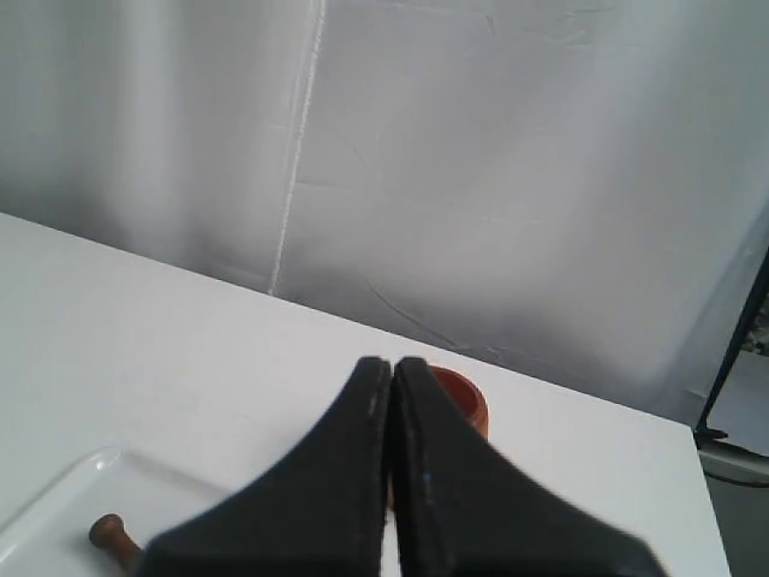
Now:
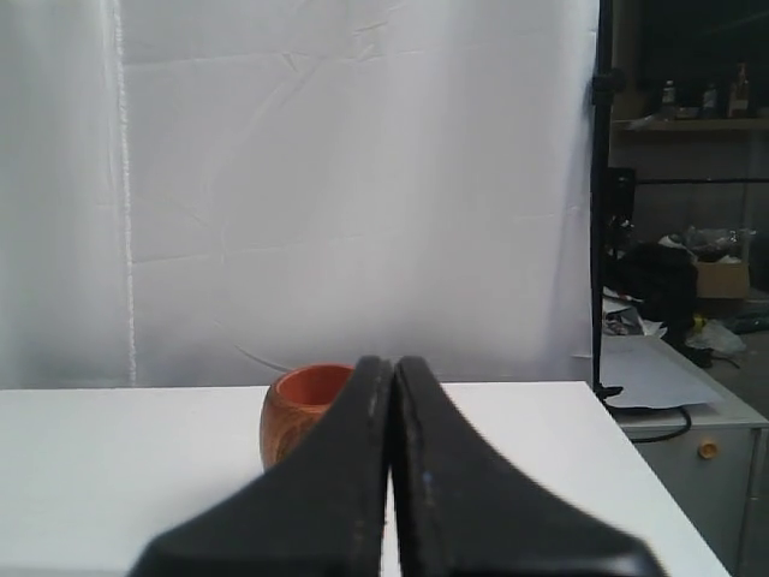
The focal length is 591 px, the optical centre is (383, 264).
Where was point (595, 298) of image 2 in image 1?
[732, 346]
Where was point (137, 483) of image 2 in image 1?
[262, 404]
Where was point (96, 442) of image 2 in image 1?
[236, 348]
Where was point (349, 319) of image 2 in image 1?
[474, 288]
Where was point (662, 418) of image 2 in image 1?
[758, 466]
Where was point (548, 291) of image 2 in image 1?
[686, 325]
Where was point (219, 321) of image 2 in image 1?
[356, 255]
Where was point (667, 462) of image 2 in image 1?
[745, 505]
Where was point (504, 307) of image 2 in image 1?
[633, 325]
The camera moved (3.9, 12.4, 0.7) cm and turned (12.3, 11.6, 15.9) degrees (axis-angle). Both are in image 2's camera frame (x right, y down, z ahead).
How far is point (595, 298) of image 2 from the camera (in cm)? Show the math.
Match in image 1: (732, 346)
Lens distortion: small
Corrected for the turn = (732, 346) rotated by (-12.3, -11.6, -15.9) degrees = (621, 386)
Shift in y = 386 - 298 = 88 px
Pixels from centre = 386 - 264 = 122 px
Depth = (focal length * move down - pixels from centre * move ahead) / shift = (591 * 12.4 - 122 * 0.7) / 88 = (7328.4 - 85.4) / 88 = 7243 / 88 = 82.3 cm
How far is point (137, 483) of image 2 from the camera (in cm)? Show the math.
Match in image 1: (262, 404)
Lens distortion: small
Corrected for the turn = (262, 404) rotated by (-12.3, -11.6, -15.9) degrees = (185, 611)
Shift in y = 611 - 483 = 128 px
Pixels from centre = 611 - 264 = 347 px
Depth = (focal length * move down - pixels from centre * move ahead) / shift = (591 * 12.4 - 347 * 0.7) / 128 = (7328.4 - 242.9) / 128 = 7085.5 / 128 = 55.4 cm
